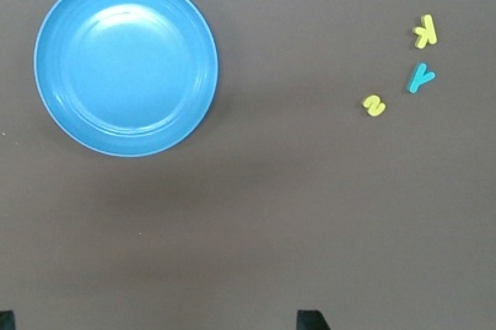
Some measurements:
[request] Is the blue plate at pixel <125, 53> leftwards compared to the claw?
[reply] yes
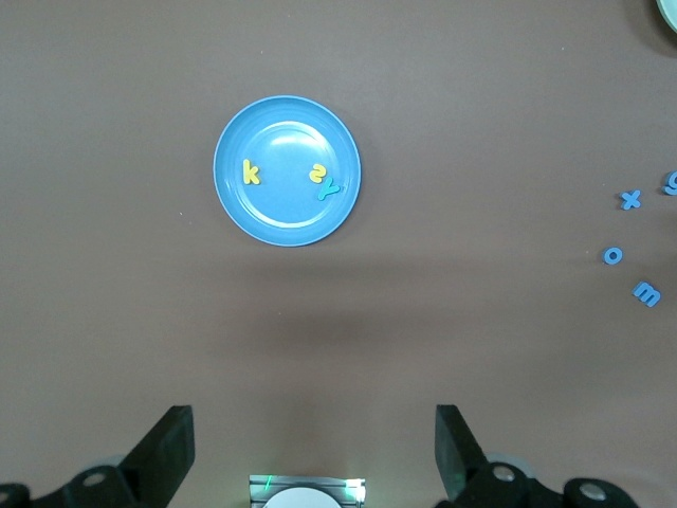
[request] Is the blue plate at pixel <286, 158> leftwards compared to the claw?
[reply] yes
